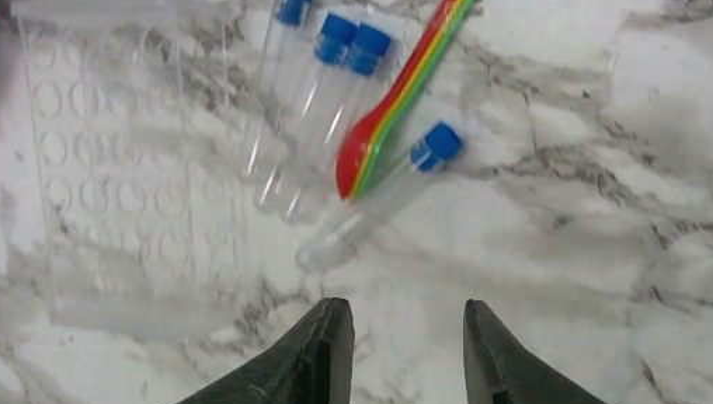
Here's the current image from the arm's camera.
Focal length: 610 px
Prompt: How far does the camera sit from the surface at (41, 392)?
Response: Roughly 0.340 m.

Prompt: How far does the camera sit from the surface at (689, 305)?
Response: Roughly 0.197 m.

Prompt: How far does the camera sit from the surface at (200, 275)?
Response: Roughly 0.283 m.

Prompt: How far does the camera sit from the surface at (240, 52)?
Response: Roughly 0.258 m.

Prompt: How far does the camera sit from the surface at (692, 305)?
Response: Roughly 0.196 m.

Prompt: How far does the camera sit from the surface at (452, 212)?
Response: Roughly 0.229 m.

